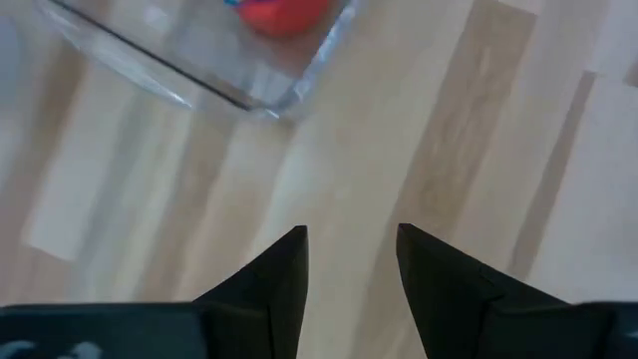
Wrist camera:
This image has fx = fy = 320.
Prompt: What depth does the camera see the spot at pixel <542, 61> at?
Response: It's roughly 0.231 metres from the lens.

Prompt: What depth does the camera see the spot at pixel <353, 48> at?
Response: It's roughly 0.241 metres from the lens.

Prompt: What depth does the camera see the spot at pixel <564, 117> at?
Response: It's roughly 0.230 metres from the lens.

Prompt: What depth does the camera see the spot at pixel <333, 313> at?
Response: It's roughly 0.241 metres from the lens.

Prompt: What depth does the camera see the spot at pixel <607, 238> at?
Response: It's roughly 0.227 metres from the lens.

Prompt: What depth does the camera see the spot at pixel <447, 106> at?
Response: It's roughly 0.236 metres from the lens.

